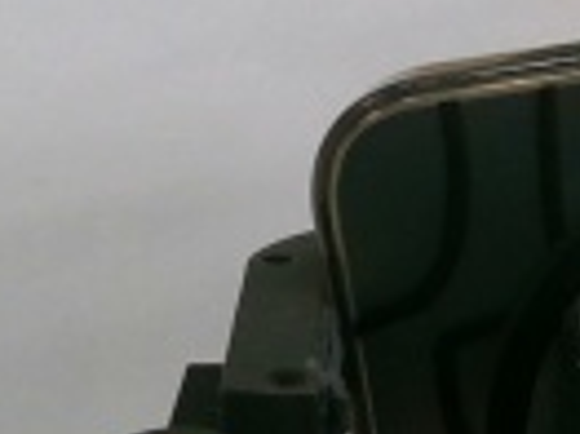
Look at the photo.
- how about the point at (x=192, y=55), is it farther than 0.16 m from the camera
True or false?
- true
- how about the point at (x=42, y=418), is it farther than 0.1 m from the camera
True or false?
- true
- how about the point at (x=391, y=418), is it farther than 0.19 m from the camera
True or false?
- false
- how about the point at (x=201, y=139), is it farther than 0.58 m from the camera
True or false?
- false
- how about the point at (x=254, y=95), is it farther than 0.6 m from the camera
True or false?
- false
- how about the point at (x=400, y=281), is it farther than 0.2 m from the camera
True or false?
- false
